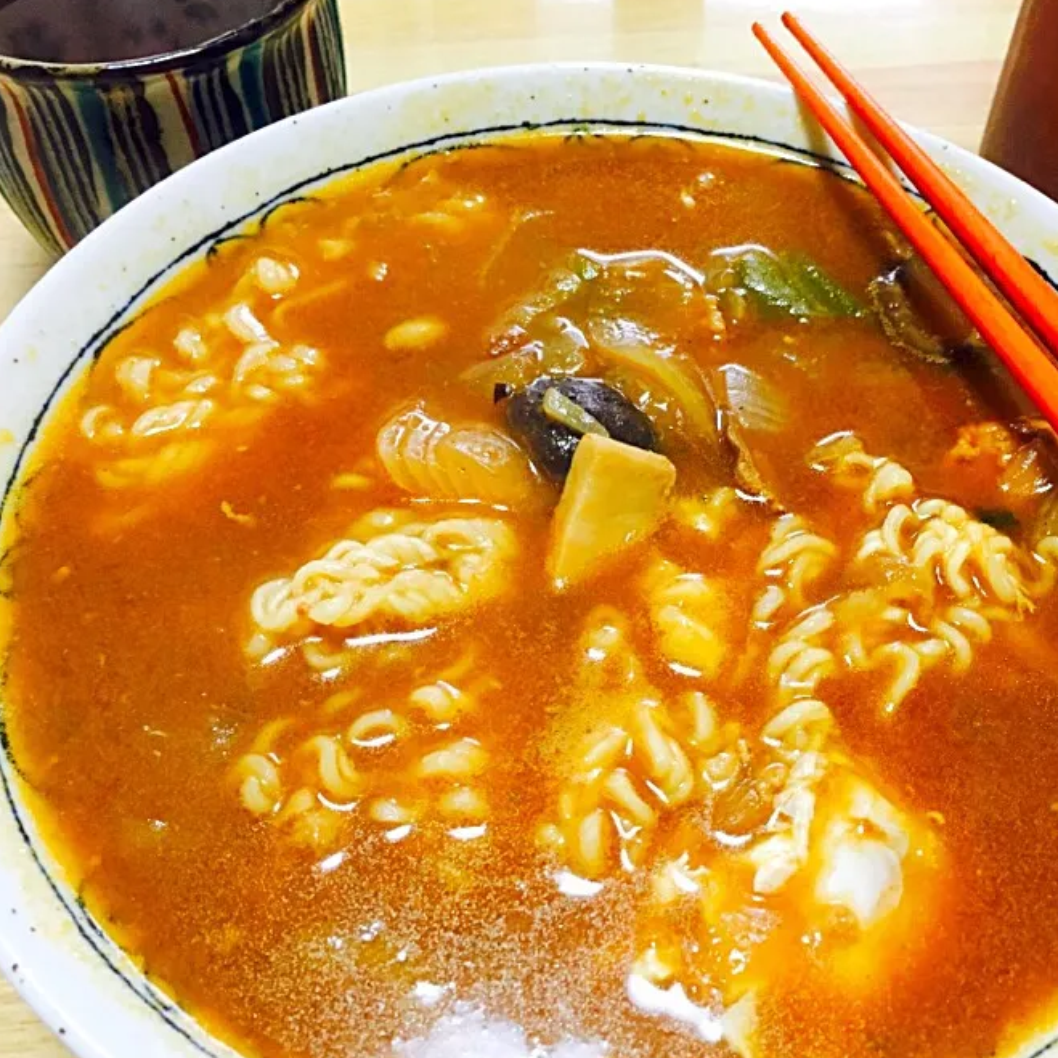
The distance from the camera to the potato chunk @ (606, 506) comes out to 11.0 in.
